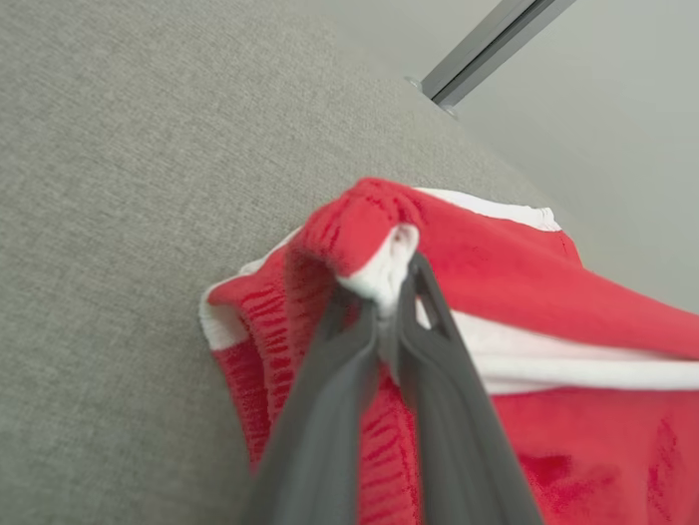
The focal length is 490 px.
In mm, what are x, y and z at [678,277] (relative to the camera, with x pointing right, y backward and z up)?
(607, -842, -31)

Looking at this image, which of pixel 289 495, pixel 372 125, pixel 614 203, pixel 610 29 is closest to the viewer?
pixel 289 495

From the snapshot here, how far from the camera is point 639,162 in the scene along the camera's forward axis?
0.682 metres

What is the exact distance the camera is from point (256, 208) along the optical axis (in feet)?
0.640

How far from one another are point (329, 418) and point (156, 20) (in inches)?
8.38

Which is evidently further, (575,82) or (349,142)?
(575,82)

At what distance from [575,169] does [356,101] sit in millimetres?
554

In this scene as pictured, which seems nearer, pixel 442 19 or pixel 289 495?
pixel 289 495

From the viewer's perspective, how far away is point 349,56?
12.34 inches

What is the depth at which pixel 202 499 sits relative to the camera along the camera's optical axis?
14.1 centimetres

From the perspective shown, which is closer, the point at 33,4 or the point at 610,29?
the point at 33,4

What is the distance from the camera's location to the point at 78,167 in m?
0.162

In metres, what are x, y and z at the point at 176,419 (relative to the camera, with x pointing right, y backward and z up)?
(-0.049, -0.145, -0.044)

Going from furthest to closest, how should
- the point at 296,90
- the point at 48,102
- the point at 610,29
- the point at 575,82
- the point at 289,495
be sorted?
the point at 575,82 → the point at 610,29 → the point at 296,90 → the point at 48,102 → the point at 289,495

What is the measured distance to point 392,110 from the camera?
30.7 centimetres

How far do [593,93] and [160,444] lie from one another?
0.673 meters

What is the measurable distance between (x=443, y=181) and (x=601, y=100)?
0.468m

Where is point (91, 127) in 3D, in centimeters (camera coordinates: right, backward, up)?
(-8.8, -17.1, 4.6)

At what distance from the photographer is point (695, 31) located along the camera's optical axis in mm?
531

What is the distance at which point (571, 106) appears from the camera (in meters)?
0.638

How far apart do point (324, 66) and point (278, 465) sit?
263 mm

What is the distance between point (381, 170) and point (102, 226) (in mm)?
143

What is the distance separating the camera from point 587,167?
0.708 metres
